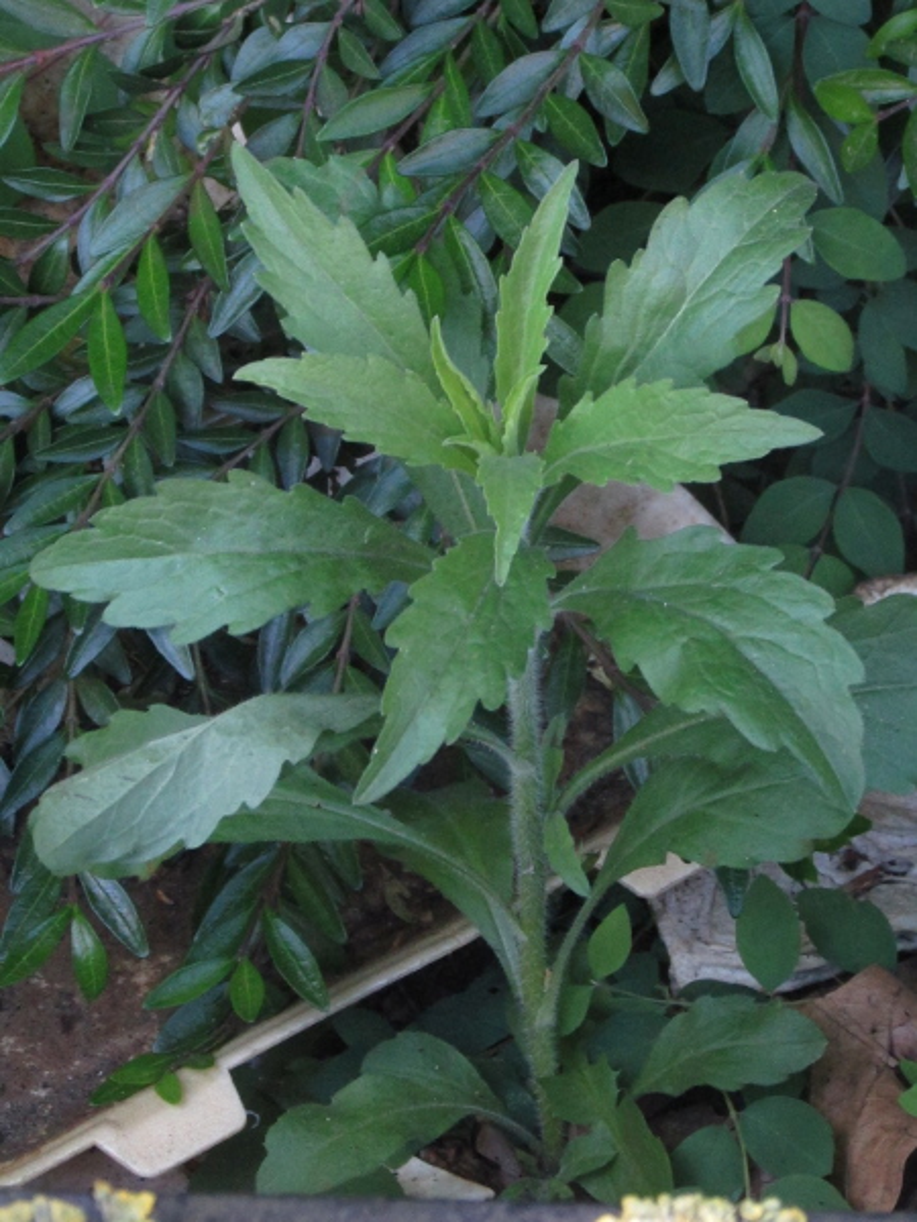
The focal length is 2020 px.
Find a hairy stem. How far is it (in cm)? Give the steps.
Position in the image: (534, 893)
Endpoints: (530, 652), (547, 1161)
Size in the image = sqrt((547 - 530)^2 + (1161 - 652)^2) = 509 px
Actual size: about 12.6 cm
Distance = focal length * actual size / size in the image = 2020 * 12.6 / 509 = 50.0 cm
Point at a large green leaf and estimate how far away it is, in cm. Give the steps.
Position in the image: (225, 557)
Endpoints: (33, 569), (420, 548)
Size in the image = sqrt((420 - 33)^2 + (569 - 548)^2) = 388 px
Actual size: about 8.3 cm
Distance = focal length * actual size / size in the image = 2020 * 8.3 / 388 = 43.2 cm
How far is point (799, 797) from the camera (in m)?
0.475
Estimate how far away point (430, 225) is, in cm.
48.6
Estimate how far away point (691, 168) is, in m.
0.576
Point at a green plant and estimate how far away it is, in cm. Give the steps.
Position in the image: (488, 656)
Endpoints: (536, 1170), (561, 176)
Size in the image = sqrt((561 - 536)^2 + (1170 - 176)^2) = 994 px
Actual size: about 21.6 cm
Distance = focal length * actual size / size in the image = 2020 * 21.6 / 994 = 43.9 cm
